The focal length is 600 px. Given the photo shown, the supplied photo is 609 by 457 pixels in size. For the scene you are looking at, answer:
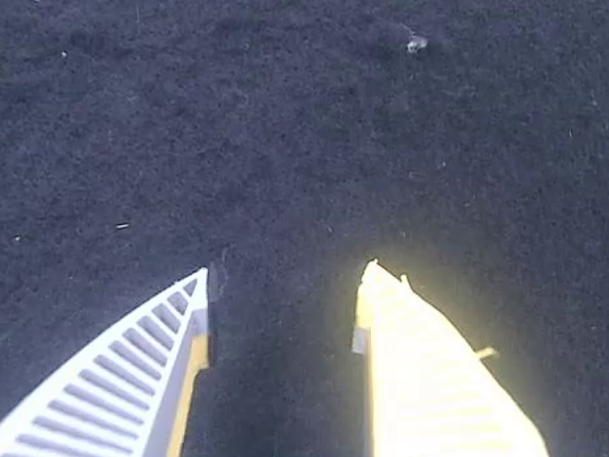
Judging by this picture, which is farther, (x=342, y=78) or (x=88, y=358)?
(x=342, y=78)

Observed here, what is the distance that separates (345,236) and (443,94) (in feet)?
0.224

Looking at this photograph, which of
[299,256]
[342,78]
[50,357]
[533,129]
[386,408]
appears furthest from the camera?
[533,129]

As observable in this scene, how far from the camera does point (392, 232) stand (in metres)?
0.192

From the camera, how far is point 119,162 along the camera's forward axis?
16.9 centimetres

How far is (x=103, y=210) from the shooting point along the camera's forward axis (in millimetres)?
164

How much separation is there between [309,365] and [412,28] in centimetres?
12.5

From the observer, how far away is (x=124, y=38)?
0.586 feet

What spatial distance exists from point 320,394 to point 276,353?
0.017 metres

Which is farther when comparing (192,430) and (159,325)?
(192,430)

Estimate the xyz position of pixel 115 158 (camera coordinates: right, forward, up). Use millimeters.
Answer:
(-54, 169, 20)

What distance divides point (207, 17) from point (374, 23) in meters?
0.060

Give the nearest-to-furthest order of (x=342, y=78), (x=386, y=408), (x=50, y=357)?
(x=386, y=408) → (x=50, y=357) → (x=342, y=78)

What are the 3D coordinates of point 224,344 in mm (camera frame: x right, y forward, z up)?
(-22, 165, -32)

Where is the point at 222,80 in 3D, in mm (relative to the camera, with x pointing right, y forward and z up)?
(-26, 186, 46)

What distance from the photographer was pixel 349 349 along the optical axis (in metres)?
0.177

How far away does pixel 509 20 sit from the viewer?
23.5 centimetres

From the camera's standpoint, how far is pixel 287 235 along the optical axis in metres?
0.180

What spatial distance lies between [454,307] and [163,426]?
0.398ft

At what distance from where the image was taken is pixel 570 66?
239 mm

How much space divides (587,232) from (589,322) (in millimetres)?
32

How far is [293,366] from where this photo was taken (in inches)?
6.69

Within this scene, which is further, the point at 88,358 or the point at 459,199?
the point at 459,199
